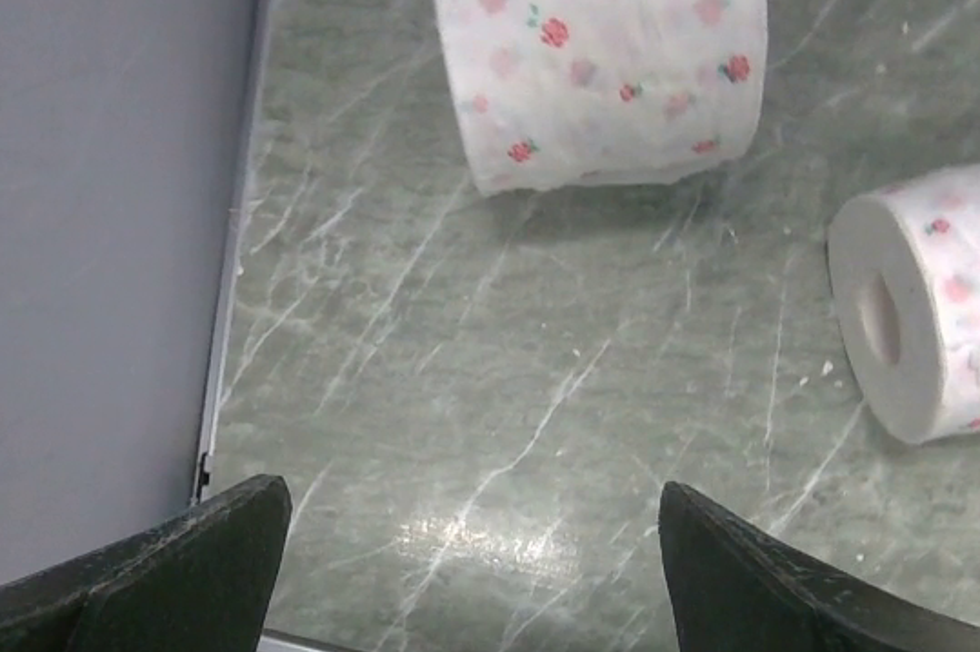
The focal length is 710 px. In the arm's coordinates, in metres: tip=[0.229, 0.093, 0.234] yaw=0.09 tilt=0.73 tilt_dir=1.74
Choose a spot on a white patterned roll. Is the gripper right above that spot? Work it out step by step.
White patterned roll: at (597, 75)
Going straight down, the gripper lands at: (542, 383)
Error right in the image ~ 0.022 m
Error up in the image ~ 0.123 m
Image right, in the arm's axes = (cos(yaw), sin(yaw)) = (cos(0.09), sin(0.09)) = (0.996, 0.090)
Image up, in the arm's axes = (-sin(yaw), cos(yaw)) = (-0.090, 0.996)
Move = error right * image right + error up * image up = 0.022 * (0.996, 0.090) + 0.123 * (-0.090, 0.996) = (0.011, 0.124) m
Goal = tip + move = (0.229, 0.093) + (0.011, 0.124) = (0.240, 0.217) m
Distance to move = sqrt(0.011**2 + 0.124**2) = 0.124 m
Lined up (within 0.02 m)? 0.124 >= 0.02, so no
